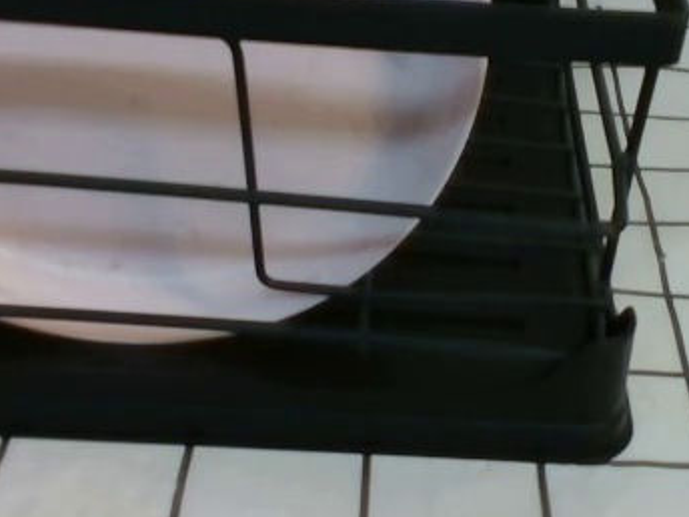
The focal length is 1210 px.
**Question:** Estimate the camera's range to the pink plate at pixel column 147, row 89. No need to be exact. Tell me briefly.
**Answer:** The pink plate at pixel column 147, row 89 is at a depth of 14 in.

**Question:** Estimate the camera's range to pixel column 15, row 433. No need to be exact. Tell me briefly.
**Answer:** Pixel column 15, row 433 is at a depth of 14 in.

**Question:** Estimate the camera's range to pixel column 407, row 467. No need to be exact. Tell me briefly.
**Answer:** Pixel column 407, row 467 is at a depth of 13 in.

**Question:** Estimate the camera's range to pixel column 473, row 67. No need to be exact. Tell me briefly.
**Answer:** Pixel column 473, row 67 is at a depth of 13 in.

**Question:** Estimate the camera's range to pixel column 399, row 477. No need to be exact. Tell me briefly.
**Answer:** Pixel column 399, row 477 is at a depth of 13 in.

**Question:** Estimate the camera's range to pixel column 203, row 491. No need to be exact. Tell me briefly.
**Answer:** Pixel column 203, row 491 is at a depth of 13 in.

